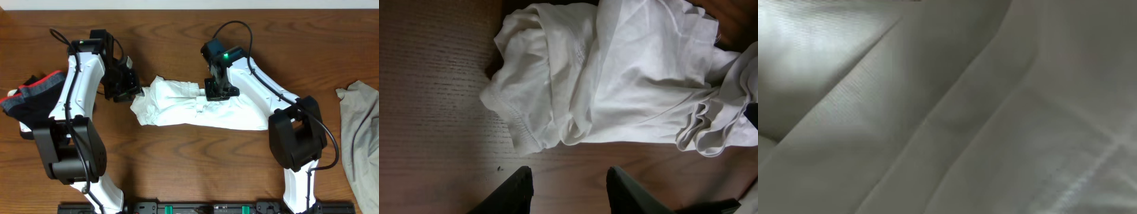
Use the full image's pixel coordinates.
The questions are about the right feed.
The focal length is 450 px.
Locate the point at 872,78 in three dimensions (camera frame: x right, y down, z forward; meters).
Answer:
(-0.018, -0.006, 0.104)

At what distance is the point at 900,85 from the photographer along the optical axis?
0.103 metres

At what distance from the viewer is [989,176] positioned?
0.332 ft

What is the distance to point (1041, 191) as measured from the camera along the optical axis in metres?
0.102

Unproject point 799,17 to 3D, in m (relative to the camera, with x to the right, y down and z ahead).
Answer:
(-0.035, -0.021, 0.107)

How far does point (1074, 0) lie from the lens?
10.1 centimetres

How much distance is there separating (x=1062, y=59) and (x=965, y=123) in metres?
0.025

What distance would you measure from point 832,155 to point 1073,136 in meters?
0.056

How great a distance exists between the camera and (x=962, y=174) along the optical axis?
0.101 m

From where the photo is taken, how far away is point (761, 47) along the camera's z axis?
109 millimetres

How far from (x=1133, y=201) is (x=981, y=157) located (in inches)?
1.41

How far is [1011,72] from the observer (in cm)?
10.2

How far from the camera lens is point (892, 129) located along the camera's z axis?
103mm
